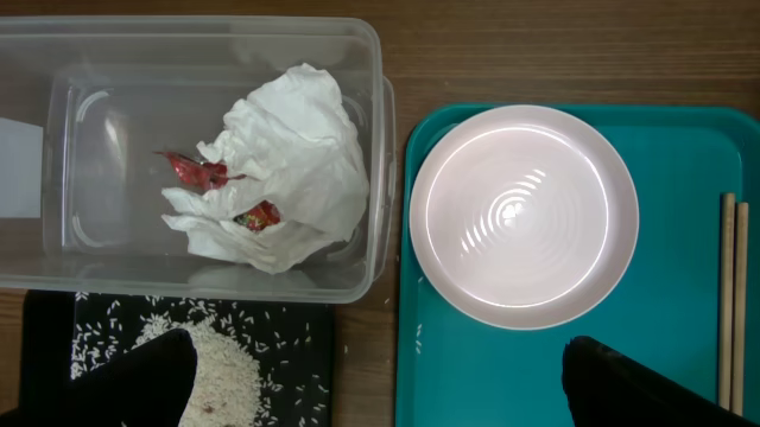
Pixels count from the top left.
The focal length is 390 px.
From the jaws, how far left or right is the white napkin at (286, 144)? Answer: 7.9 centimeters to the left
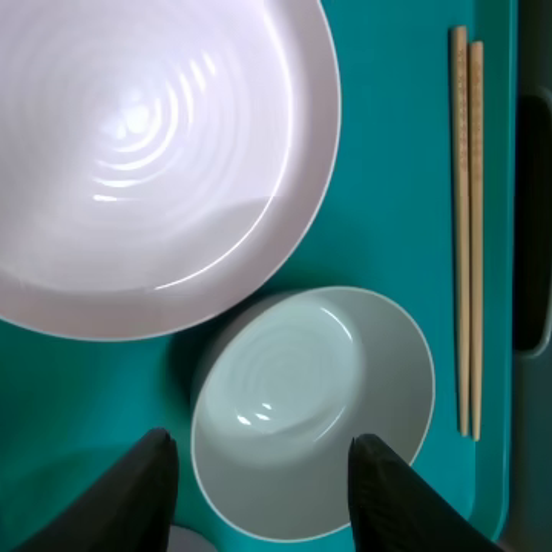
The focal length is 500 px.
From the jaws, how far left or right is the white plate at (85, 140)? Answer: 7.2 centimeters to the left
